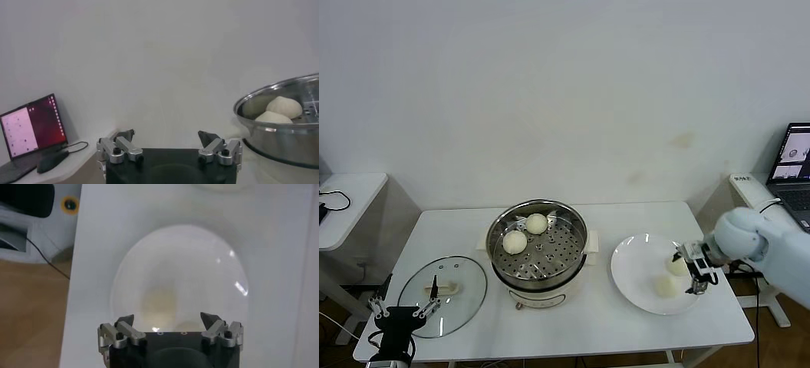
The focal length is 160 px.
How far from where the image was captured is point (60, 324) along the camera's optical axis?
1.022 m

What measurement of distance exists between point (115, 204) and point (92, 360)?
32.3 centimetres

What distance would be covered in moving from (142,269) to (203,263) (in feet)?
0.465

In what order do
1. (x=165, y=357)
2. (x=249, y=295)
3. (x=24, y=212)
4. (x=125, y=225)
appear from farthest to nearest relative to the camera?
1. (x=24, y=212)
2. (x=249, y=295)
3. (x=125, y=225)
4. (x=165, y=357)

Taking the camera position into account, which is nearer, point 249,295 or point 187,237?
point 187,237

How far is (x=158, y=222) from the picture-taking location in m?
0.358

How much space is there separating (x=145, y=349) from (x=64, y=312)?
3.498 ft

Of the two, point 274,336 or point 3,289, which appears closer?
point 274,336

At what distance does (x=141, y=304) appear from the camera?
34.9 centimetres

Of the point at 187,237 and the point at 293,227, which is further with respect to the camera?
the point at 293,227

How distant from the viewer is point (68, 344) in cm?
32.4

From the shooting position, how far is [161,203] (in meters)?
0.359

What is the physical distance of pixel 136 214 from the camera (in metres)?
0.347

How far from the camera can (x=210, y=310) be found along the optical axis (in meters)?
0.386

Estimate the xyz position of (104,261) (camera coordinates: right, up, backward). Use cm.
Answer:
(-11.5, 3.5, -33.4)

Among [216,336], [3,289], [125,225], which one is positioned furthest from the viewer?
[3,289]

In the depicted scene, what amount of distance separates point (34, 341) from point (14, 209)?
751mm

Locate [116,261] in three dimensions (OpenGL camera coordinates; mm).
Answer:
(-93, 37, -340)

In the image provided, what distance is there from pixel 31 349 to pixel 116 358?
1.200 metres

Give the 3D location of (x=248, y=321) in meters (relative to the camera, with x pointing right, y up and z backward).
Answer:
(0.225, -0.108, -0.419)

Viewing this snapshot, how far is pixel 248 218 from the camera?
16.17 inches

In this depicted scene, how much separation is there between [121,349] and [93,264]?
0.762 feet

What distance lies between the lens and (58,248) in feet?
2.625
